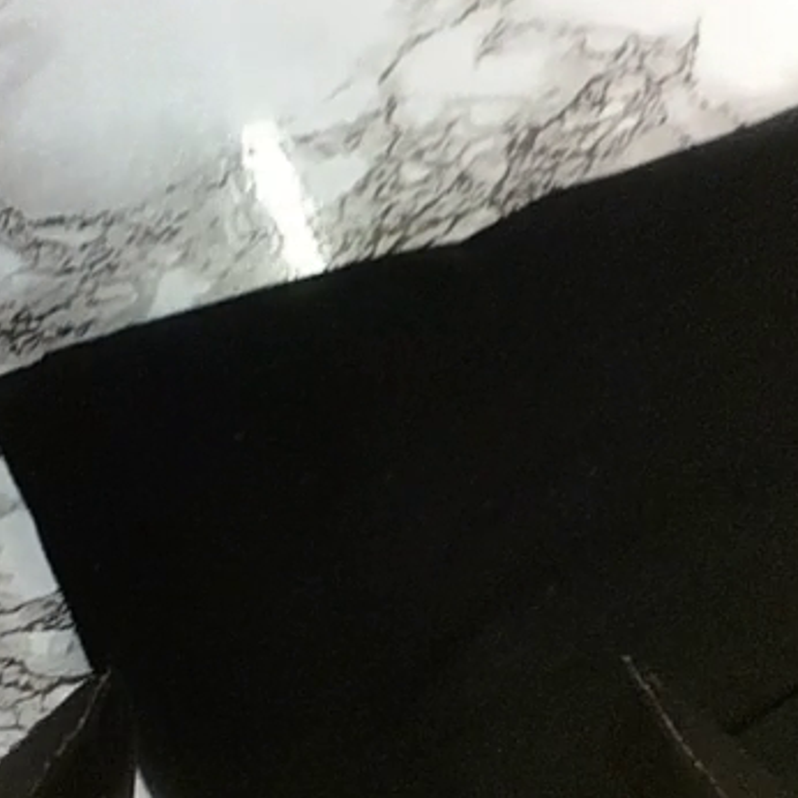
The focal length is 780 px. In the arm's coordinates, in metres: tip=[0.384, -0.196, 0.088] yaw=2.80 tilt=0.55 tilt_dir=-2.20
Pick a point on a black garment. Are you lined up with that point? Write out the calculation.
Black garment: at (732, 416)
Going straight down, the gripper lands at: (315, 585)
Gap right in the image: about 0.109 m
Gap up in the image: about 0.033 m
Image right, in the arm's axes = (cos(yaw), sin(yaw)) = (cos(2.80), sin(2.80)) = (-0.942, 0.335)
Image up, in the arm's axes = (-sin(yaw), cos(yaw)) = (-0.335, -0.942)
Move = gap right * image right + gap up * image up = 0.109 * (-0.942, 0.335) + 0.033 * (-0.335, -0.942) = (-0.114, 0.005) m
Target = tip + move = (0.384, -0.196) + (-0.114, 0.005) = (0.270, -0.191) m
Length of the move = sqrt((-0.114)^2 + 0.005^2) = 0.114 m
Lined up (within 0.02 m)? 0.114 >= 0.02, so no
